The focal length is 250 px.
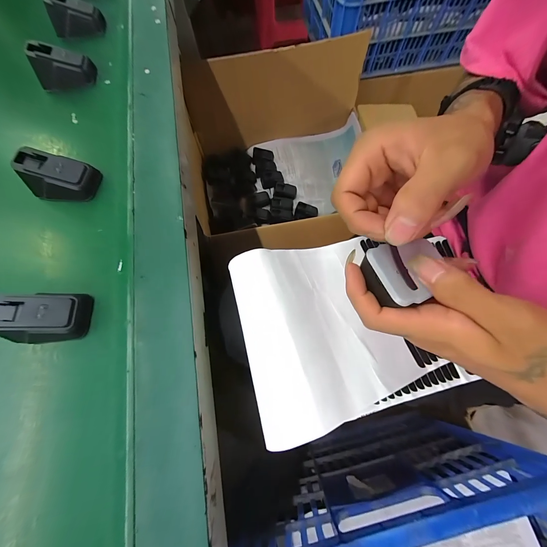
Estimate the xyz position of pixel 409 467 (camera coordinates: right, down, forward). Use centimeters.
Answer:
(21.1, 30.2, 39.0)

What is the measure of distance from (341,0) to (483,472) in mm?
962

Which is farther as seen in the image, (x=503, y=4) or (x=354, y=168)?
(x=503, y=4)

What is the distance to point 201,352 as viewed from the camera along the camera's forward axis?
25.7cm

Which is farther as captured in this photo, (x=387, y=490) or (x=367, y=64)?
(x=367, y=64)

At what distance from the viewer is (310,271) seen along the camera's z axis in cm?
27.4

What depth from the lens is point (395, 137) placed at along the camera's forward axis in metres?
0.158

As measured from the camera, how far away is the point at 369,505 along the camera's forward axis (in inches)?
13.00

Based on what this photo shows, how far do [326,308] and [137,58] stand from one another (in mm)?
411

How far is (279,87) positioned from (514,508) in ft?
2.835

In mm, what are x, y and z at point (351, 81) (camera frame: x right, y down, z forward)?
(213, -522, 684)

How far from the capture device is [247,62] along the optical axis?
59.2 cm

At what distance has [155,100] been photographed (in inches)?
13.13

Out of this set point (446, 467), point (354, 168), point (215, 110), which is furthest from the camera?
point (215, 110)

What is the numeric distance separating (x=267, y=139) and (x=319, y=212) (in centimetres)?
29.7

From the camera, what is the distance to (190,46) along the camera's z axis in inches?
29.12

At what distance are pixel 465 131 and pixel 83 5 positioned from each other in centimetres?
53.3

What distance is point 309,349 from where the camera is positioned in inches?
8.72

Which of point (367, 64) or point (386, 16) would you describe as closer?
point (386, 16)

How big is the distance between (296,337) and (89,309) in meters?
0.200

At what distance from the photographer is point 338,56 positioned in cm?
61.7

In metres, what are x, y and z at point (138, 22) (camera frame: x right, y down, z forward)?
(-0.193, -0.359, 0.360)

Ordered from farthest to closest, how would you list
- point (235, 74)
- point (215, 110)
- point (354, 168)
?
point (215, 110), point (235, 74), point (354, 168)
